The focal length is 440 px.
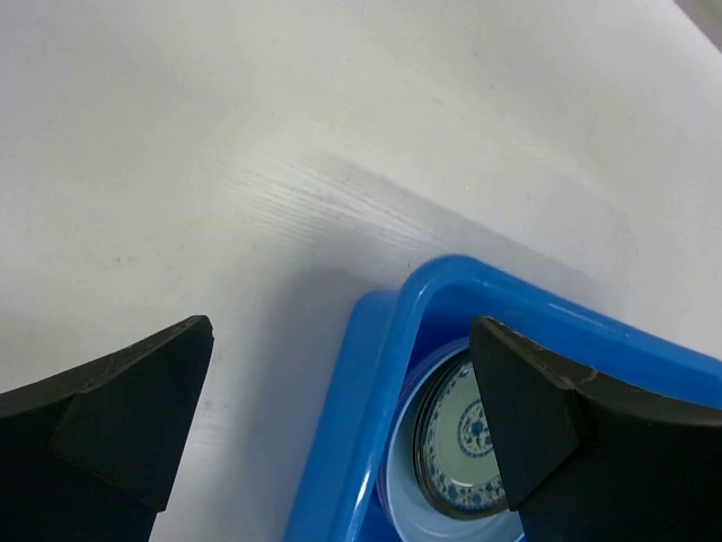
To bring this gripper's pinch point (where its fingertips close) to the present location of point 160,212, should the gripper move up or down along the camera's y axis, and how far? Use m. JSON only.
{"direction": "up", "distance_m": 0.060}

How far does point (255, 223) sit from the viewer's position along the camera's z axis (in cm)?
32.8

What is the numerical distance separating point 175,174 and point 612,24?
493 millimetres

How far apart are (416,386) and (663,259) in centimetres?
41.5

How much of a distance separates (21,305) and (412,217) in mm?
288

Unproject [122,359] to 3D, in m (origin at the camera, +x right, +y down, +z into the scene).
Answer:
(-0.055, 0.019, 0.100)

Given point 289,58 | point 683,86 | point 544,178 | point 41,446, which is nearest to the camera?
point 41,446

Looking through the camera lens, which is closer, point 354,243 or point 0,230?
point 0,230

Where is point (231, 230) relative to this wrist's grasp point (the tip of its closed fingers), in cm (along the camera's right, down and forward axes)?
(-9.0, -5.0, 17.1)

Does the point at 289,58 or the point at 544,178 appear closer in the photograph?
the point at 289,58

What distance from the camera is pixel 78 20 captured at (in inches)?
10.67

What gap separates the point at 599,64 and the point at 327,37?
323 millimetres

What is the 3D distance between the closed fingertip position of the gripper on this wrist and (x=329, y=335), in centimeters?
21.4

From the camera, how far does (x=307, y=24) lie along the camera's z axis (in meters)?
0.33

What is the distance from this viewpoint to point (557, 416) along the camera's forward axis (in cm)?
8.6

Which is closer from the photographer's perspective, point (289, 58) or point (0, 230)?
point (0, 230)

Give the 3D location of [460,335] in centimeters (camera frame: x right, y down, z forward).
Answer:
(8.9, 5.3, 40.4)

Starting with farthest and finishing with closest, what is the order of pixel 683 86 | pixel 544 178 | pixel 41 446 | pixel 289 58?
pixel 683 86, pixel 544 178, pixel 289 58, pixel 41 446

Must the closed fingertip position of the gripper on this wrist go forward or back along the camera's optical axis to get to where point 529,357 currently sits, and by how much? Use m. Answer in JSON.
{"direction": "back", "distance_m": 0.046}

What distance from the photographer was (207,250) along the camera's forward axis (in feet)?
1.03

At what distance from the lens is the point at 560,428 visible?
85 mm

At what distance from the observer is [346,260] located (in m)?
0.36

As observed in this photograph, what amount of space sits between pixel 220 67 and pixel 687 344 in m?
0.66

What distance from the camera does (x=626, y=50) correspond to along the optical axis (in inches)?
19.65

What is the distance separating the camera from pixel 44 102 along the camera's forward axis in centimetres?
26.6

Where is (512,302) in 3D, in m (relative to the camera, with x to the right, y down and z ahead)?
(0.095, 0.016, 0.282)

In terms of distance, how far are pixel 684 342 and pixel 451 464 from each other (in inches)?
16.72
